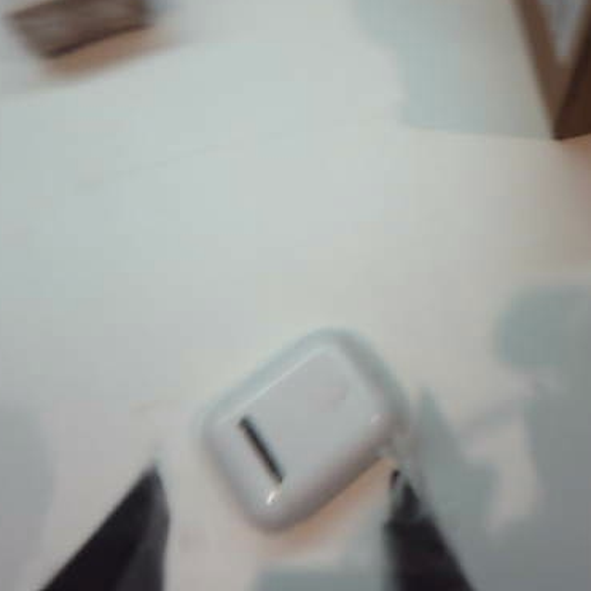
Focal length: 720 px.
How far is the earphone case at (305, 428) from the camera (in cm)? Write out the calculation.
True size: about 4.5 cm
Endpoints: (263, 368), (347, 487)
Size in pixels = sqrt((347 - 263)^2 + (487 - 368)^2) = 146 px
Depth = focal length * true size / size in pixels = 720 * 4.5 / 146 = 22.2 cm
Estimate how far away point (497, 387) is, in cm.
23.8
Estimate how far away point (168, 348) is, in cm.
26.0
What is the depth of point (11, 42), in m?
0.331
